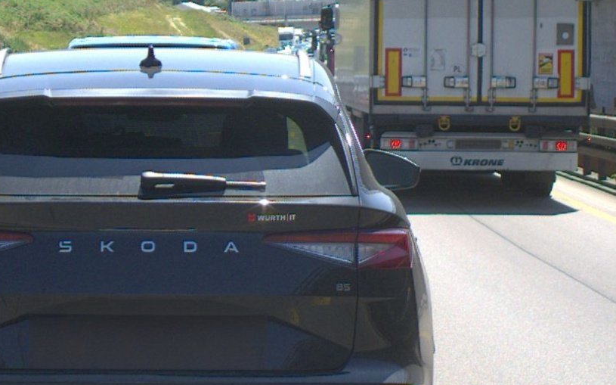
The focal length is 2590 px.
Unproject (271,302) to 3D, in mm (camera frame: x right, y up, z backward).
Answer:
(-105, -314, -7476)

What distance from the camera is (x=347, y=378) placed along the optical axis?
24.6 ft

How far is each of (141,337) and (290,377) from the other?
444mm

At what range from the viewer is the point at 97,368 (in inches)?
292

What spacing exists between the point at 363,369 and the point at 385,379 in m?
0.08

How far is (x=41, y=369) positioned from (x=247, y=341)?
598 millimetres

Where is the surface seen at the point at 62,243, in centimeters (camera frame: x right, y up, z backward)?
(-70, -14, -736)

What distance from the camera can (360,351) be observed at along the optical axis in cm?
745

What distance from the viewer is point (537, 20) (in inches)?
1192

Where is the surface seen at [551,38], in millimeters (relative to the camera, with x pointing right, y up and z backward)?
(2822, 1777, -30272)

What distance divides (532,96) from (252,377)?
75.5 ft

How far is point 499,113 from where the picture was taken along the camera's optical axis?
30274mm

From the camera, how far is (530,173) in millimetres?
33672

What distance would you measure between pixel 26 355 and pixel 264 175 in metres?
0.87

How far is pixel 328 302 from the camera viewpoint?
7.51 metres

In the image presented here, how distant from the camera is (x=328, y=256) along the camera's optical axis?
7.56m

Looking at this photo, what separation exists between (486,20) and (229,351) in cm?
2302

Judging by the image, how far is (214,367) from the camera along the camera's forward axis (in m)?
7.51
